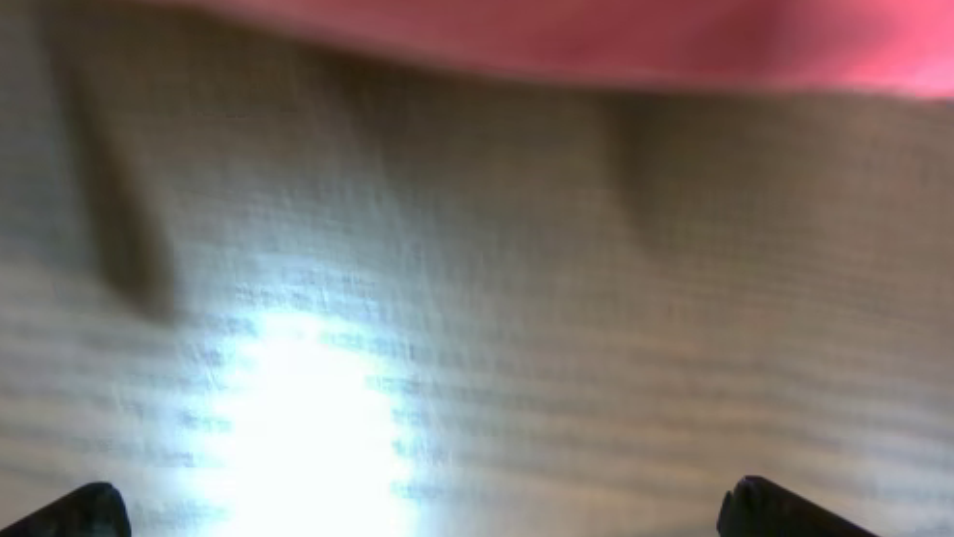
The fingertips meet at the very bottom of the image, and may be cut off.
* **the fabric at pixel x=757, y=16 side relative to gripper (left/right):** right
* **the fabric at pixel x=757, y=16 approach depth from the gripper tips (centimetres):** 5.9
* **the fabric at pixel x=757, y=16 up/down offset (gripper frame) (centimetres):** up 6.7
